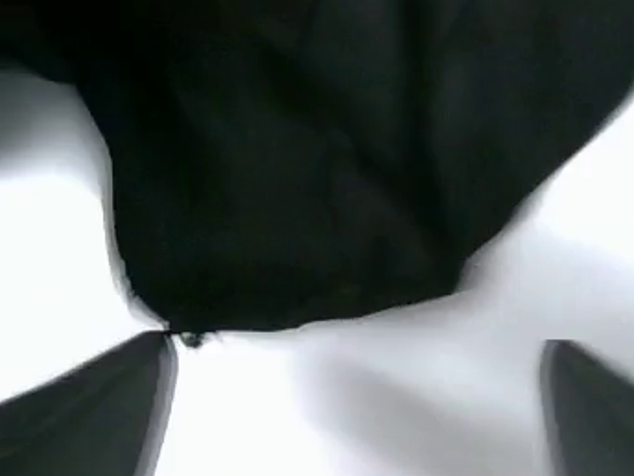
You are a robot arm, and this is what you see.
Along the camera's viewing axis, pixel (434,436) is 218 millimetres out.
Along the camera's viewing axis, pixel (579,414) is 120 millimetres out.
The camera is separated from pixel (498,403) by 208 millimetres.
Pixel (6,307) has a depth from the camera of 278 millimetres.
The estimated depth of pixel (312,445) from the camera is 236 millimetres.
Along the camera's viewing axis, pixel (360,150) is 200 millimetres out.
